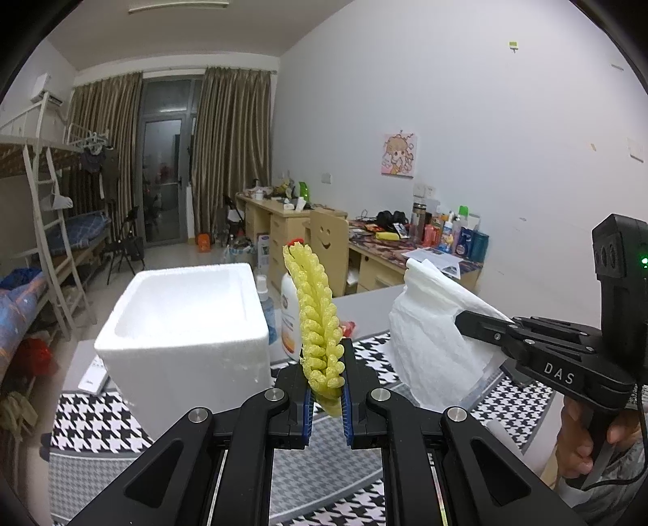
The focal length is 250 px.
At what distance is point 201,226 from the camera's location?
3.239m

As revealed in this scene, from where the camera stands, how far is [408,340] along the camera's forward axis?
20.1 centimetres

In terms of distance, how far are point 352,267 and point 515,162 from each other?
1.028 metres

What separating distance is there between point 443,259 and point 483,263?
12.43 inches

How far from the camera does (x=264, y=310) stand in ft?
1.322

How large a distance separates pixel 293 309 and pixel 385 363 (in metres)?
0.189

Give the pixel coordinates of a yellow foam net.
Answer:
(318, 324)

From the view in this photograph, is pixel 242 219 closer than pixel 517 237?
No

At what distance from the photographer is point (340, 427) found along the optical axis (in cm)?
28.5

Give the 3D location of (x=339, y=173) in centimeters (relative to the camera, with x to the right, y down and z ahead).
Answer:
(12.0, -95.7, 207.0)

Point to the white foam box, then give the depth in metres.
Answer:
[182,320], 0.320 metres

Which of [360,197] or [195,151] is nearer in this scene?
[360,197]

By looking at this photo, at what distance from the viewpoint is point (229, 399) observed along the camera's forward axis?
0.708ft

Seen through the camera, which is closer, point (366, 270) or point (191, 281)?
point (191, 281)

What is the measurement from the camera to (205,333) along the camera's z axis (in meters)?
0.192

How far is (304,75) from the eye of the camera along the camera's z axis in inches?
89.51

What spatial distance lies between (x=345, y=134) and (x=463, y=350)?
2177mm

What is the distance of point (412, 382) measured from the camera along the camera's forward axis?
192mm

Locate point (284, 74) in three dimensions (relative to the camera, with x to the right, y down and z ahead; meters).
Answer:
(-0.614, -3.058, 2.703)
